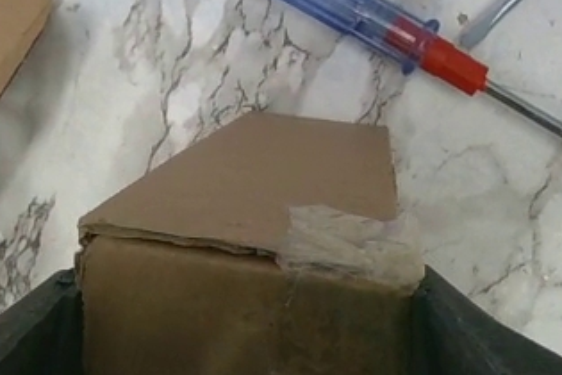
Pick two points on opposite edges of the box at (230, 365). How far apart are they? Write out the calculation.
Real size ≈ 5.8 cm
Edges: (85, 365), (403, 367)
Apparent size = √((403 - 85)² + (367 - 365)²) = 318 px
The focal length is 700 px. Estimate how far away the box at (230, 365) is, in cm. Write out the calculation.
Distance = focal length × real size / apparent size = 700 × 5.8 / 318 = 12.8 cm
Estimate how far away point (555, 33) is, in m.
0.27
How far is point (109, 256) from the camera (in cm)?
12.6
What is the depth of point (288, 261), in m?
0.12
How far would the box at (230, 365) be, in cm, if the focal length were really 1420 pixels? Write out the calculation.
Distance = focal length × real size / apparent size = 1420 × 5.8 / 318 = 25.9 cm
